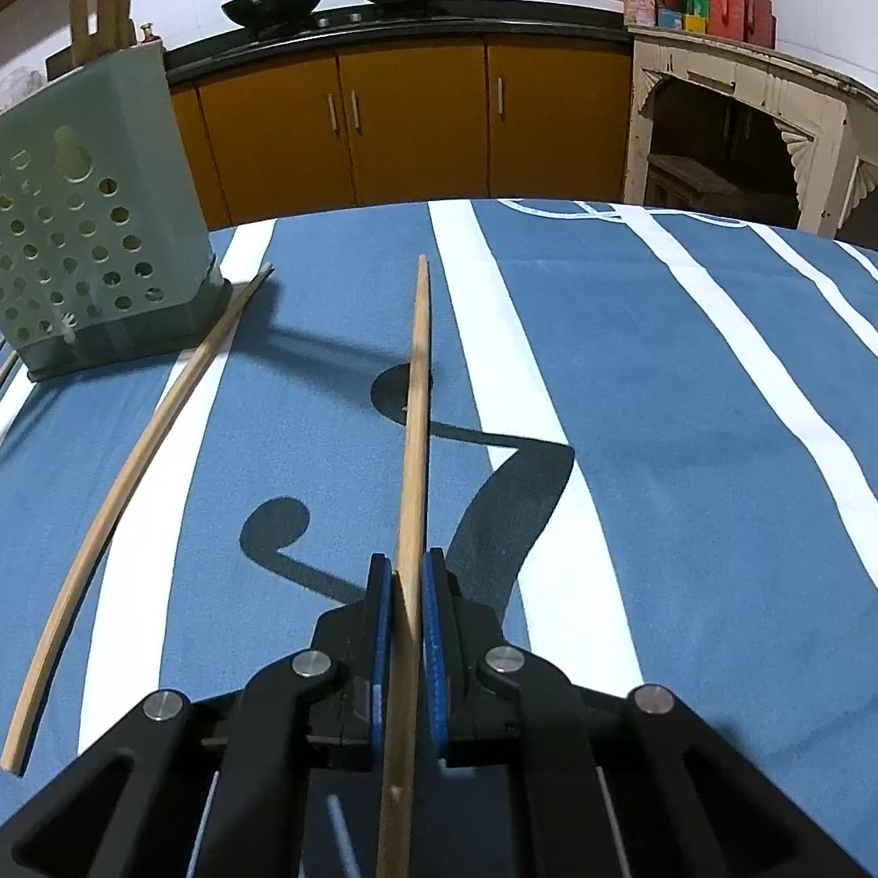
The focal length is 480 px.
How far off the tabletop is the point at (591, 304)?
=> 0 mm.
